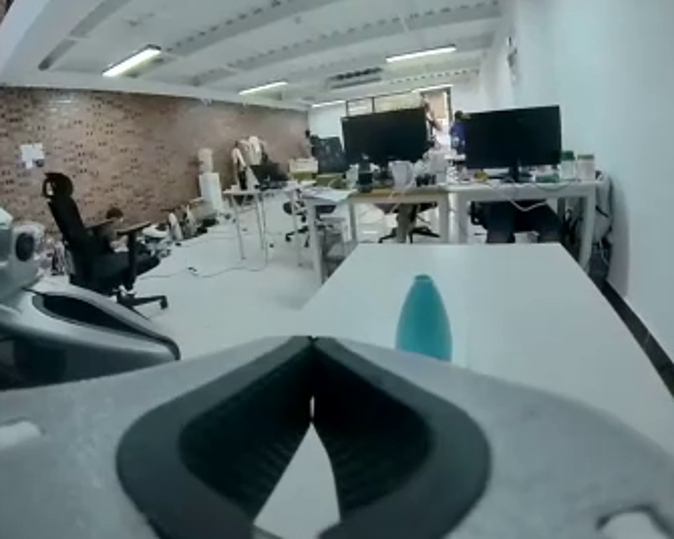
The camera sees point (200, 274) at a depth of 8.9ft.
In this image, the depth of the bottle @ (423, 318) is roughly 1.3ft.
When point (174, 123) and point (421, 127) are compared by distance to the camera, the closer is point (421, 127).
